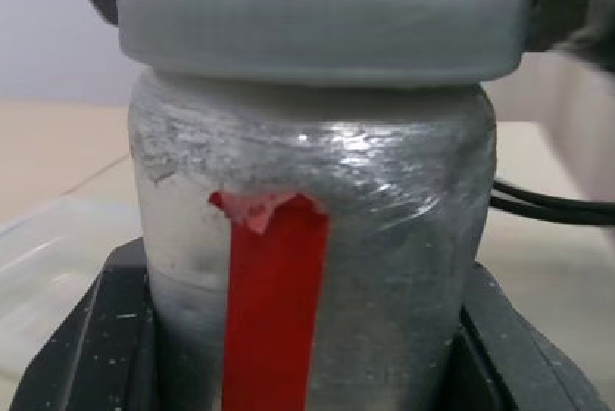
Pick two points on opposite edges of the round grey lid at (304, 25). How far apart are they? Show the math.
Real span ≈ 4.2 cm
Opposite edges: (120, 20), (525, 31)
Span in the image = sqrt((525 - 120)^2 + (31 - 20)^2) = 405 px
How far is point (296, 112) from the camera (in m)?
0.057
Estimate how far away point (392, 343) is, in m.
0.062
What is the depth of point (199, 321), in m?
0.066
